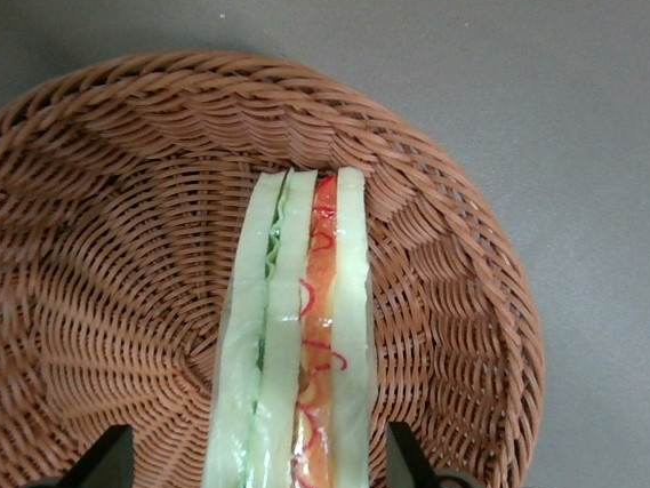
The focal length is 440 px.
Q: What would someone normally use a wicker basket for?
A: It is normally used for holding, carrying or serving things such as bread or fruit.
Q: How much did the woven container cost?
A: The photo can't tell me that.
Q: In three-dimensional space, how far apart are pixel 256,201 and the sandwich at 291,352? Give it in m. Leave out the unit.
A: 0.070
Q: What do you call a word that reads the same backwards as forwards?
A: It is called a palindrome, like the word 'level'.
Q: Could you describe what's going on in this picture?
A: A round brown wicker basket sits on a plain grey surface, seen from above. Inside it is a layered sandwich with pale bread, a frilly green layer and an orange-red layer with red squiggles. Dark gripper fingers show at the bottom edge.
